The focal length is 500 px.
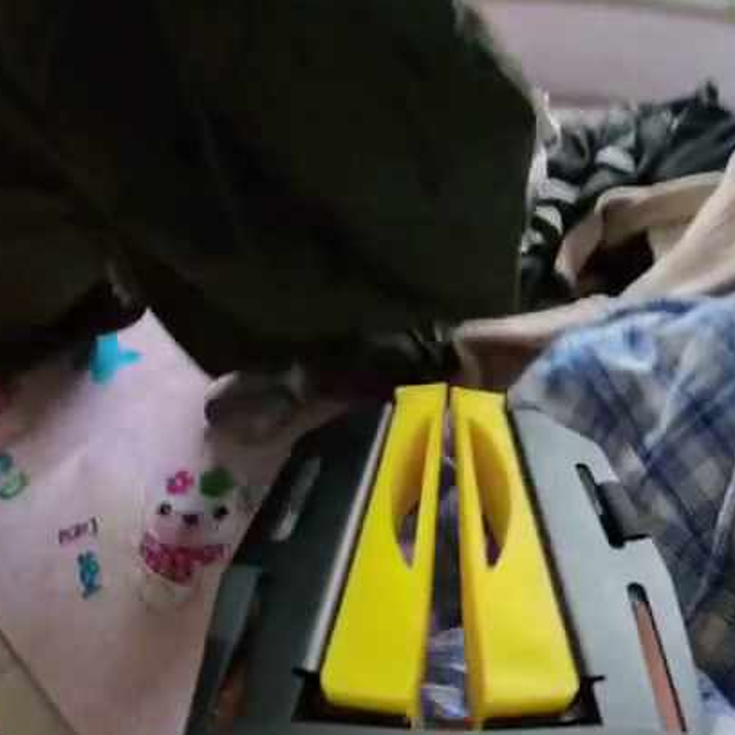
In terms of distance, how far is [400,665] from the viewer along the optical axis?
6.0 cm

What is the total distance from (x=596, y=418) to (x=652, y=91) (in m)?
1.999

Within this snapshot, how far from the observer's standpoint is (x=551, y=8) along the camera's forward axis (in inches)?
65.45

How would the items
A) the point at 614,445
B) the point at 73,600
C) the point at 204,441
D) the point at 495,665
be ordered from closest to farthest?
1. the point at 495,665
2. the point at 614,445
3. the point at 73,600
4. the point at 204,441

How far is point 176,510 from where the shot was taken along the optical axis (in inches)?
16.72

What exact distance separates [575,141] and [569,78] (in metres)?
1.413

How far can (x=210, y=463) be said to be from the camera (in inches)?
18.41

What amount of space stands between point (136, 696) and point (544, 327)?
1.401ft

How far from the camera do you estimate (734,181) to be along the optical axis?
420mm

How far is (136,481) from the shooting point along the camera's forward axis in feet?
1.496

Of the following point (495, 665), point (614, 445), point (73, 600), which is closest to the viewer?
point (495, 665)

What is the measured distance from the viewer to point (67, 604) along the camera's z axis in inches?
13.90

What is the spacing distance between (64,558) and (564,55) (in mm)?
2231

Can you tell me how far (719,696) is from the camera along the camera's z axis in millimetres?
148

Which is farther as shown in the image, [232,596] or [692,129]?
[692,129]

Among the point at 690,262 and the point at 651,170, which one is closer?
the point at 690,262

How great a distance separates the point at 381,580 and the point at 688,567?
0.204 metres

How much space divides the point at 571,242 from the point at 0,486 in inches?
29.46

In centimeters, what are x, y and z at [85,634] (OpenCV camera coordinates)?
(-22.4, 20.1, 33.0)

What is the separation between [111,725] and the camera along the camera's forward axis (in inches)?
10.78

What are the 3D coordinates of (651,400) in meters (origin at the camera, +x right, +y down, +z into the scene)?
(0.149, 0.016, 0.239)

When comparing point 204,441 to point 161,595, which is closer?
point 161,595

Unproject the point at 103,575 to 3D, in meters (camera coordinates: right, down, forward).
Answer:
(-0.224, 0.168, 0.375)
